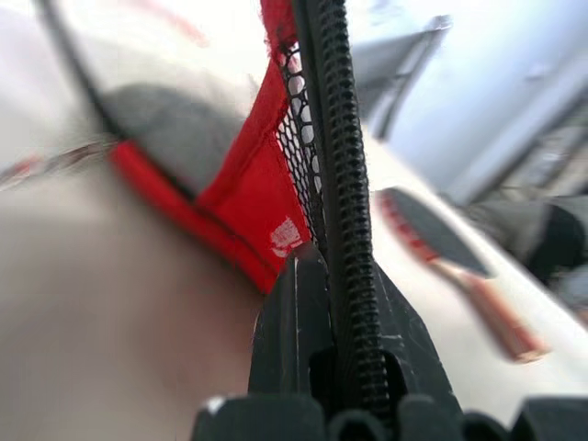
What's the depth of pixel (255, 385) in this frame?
6.1 cm
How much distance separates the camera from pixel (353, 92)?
6.2 cm
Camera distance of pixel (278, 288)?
7.5 cm
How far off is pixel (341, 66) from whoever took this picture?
6.2 cm
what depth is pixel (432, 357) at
6.4 cm
